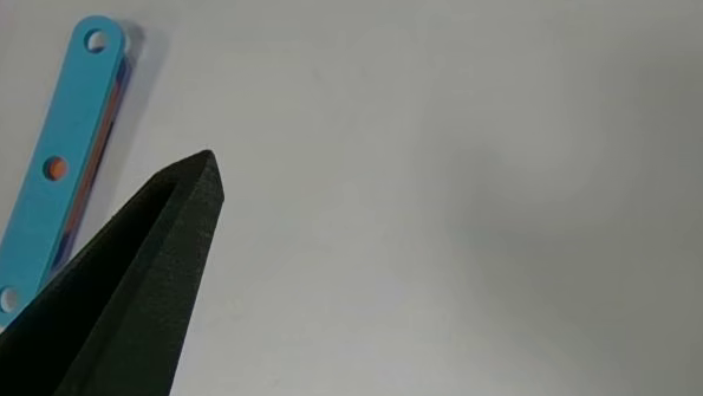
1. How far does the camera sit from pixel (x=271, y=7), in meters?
0.304
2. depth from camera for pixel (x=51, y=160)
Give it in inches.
11.9
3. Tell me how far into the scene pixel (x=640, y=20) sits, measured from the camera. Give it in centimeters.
27.4
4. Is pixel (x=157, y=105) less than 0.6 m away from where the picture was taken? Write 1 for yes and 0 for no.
1
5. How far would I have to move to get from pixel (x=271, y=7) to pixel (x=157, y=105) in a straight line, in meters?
0.057
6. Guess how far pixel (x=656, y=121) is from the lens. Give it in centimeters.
26.6
